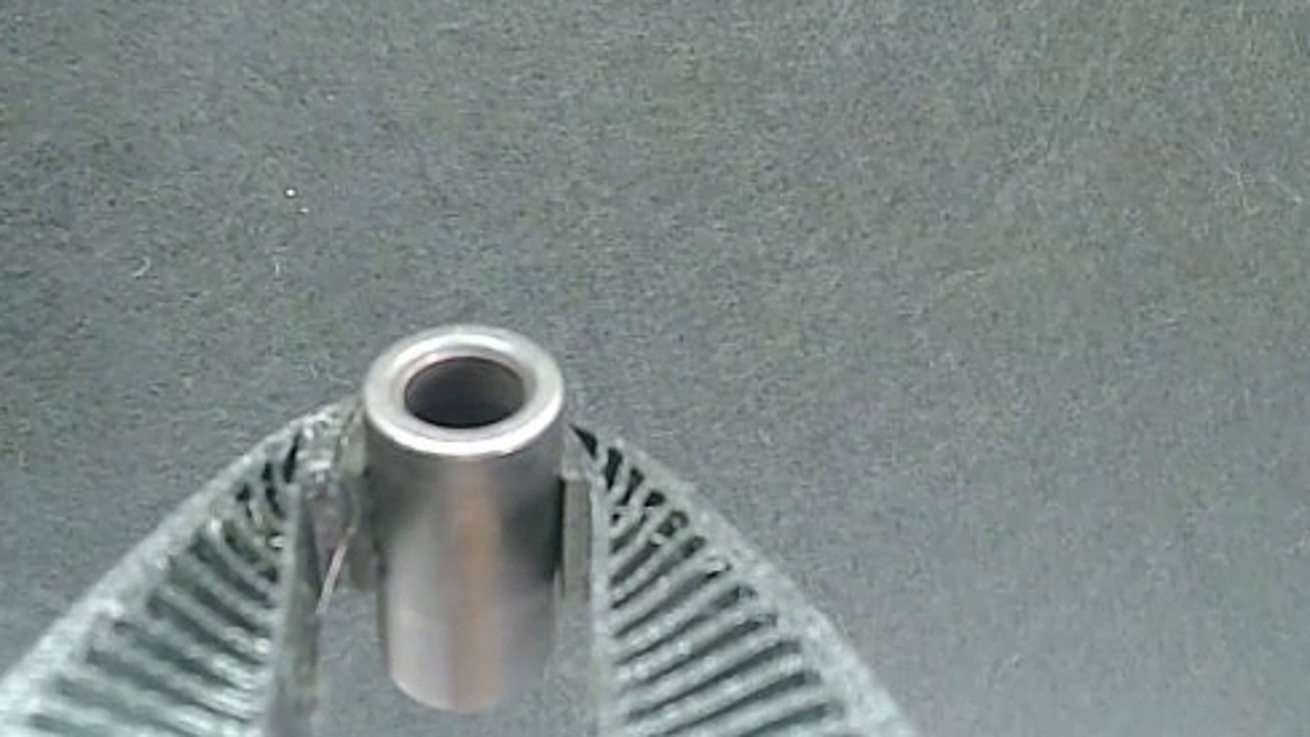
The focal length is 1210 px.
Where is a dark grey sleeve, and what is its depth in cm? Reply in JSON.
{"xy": [462, 529], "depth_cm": 11.6}
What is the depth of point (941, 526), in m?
0.268
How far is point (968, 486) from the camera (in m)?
0.272
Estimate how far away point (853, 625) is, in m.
0.256
